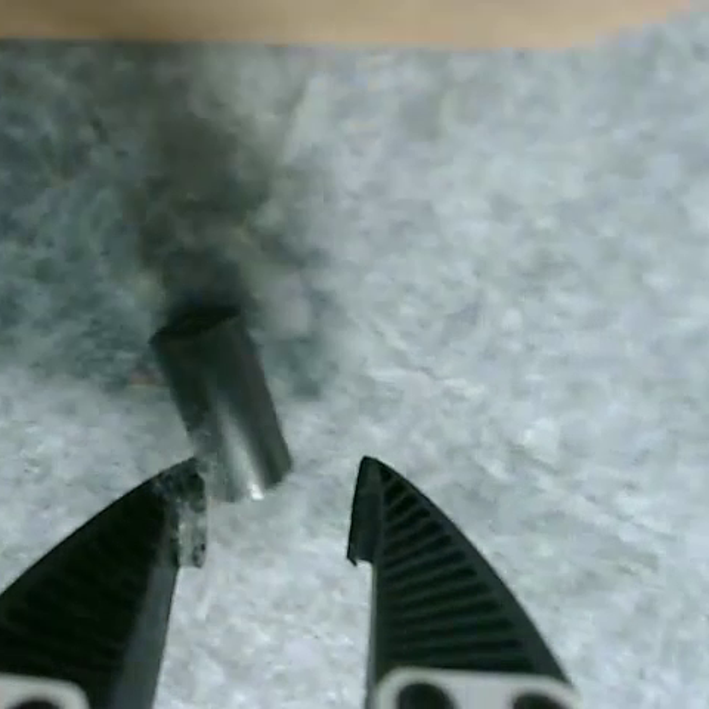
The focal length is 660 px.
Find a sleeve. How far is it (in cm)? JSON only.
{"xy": [225, 401], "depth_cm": 12.2}
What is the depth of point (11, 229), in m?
0.121
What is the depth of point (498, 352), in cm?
14.6
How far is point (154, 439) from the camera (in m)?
0.136
